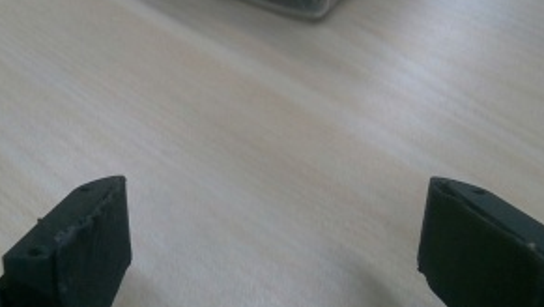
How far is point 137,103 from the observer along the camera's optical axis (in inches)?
5.71

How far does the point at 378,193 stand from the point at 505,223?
64mm

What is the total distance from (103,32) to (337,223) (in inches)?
4.77

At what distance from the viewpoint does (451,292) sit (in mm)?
84

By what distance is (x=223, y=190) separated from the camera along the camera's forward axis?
0.13 metres

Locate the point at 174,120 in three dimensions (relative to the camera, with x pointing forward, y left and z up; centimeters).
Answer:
(14.3, 3.5, 1.2)

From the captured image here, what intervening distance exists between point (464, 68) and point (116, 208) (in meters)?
0.16

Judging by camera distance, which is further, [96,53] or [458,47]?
[458,47]

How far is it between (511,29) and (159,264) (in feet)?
0.64

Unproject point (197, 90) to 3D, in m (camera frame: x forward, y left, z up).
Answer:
(0.153, 0.028, 0.024)

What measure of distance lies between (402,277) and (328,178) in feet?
0.12

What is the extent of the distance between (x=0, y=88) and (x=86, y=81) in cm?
3.0

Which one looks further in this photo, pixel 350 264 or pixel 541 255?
pixel 350 264

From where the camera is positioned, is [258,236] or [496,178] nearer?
[258,236]

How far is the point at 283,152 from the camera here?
0.464ft

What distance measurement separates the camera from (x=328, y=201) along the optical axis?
133mm

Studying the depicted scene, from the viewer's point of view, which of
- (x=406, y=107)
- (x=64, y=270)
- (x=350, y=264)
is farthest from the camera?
(x=406, y=107)

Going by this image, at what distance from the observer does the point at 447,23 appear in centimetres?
20.1

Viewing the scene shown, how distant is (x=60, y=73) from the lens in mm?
148

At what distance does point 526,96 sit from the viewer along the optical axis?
0.18m

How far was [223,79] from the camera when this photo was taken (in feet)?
0.52

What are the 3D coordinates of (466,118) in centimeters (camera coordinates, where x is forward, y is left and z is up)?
(16.4, -7.5, 1.3)

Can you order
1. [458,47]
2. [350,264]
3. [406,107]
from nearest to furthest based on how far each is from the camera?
[350,264] < [406,107] < [458,47]
